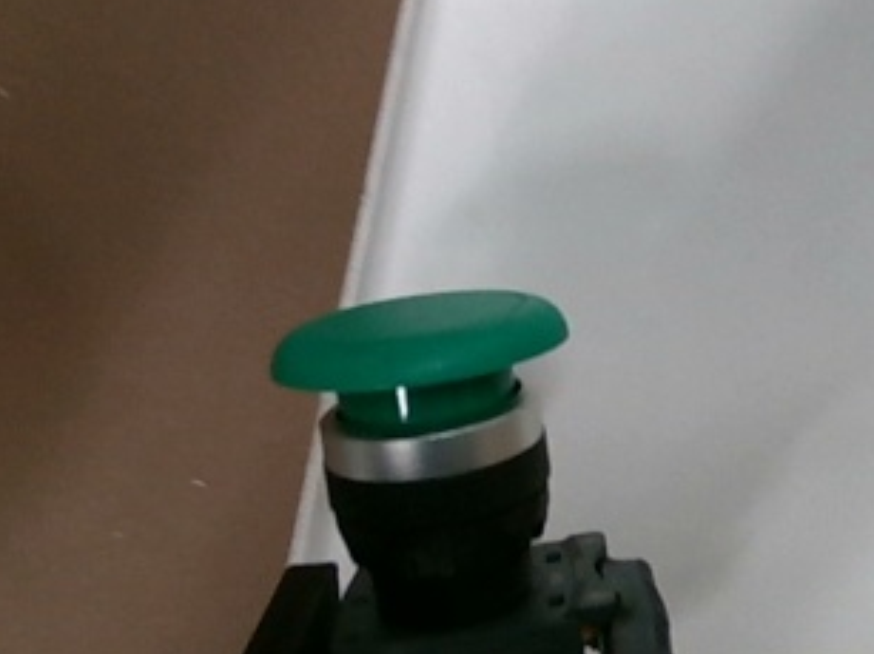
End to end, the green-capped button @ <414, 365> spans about 3.5 cm.
